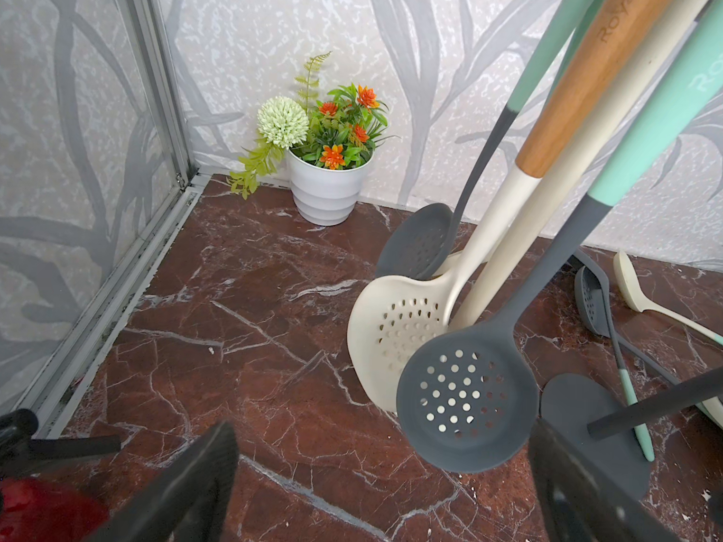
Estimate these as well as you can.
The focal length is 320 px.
whats the distance to the marble near column 229, row 346 from the gripper fingers
Answer:
328 millimetres
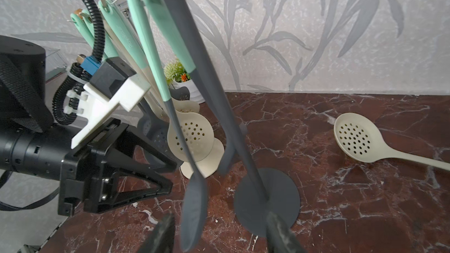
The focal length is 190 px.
whats the distance to the mint-green handle near column 112, row 16 from the gripper fingers
Answer:
326 millimetres
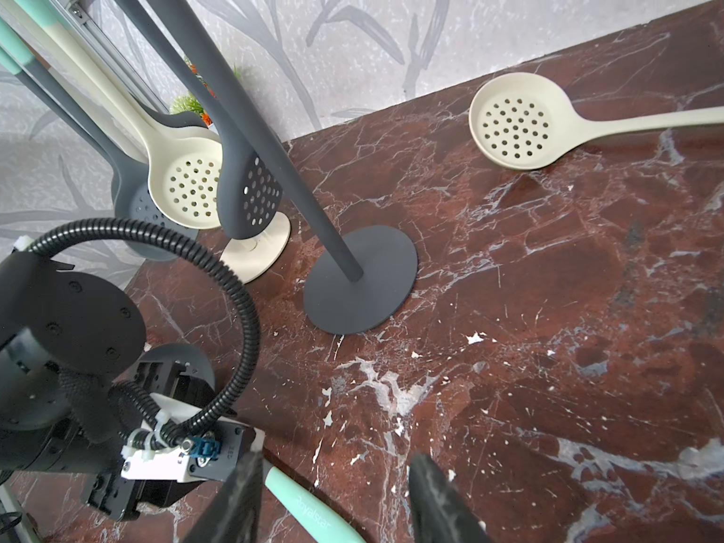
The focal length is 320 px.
whats the distance to the mint-green handle near column 322, row 522 from the gripper fingers
Answer:
177 millimetres
